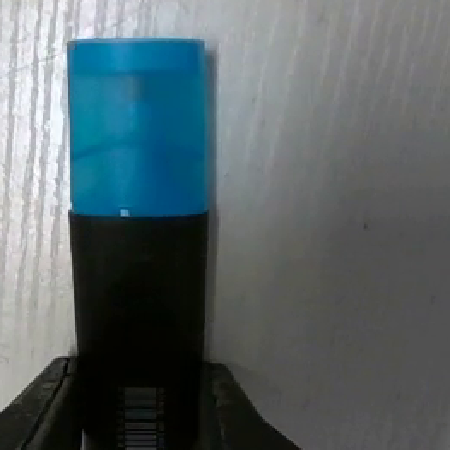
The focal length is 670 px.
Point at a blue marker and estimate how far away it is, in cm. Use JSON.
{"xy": [139, 141], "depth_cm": 12.5}
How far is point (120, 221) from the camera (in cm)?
12.7
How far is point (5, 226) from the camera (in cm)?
14.6
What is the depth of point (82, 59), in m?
0.124
